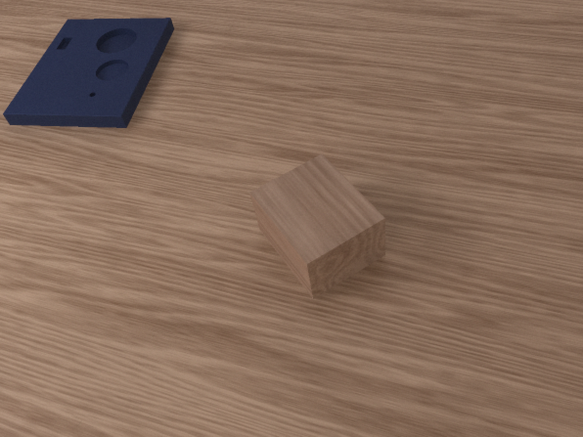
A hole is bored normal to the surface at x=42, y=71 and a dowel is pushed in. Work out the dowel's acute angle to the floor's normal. 0 deg
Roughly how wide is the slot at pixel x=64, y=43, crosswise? 8 millimetres
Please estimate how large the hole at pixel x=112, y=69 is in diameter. 27 millimetres
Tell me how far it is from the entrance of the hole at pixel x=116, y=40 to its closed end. 6 millimetres
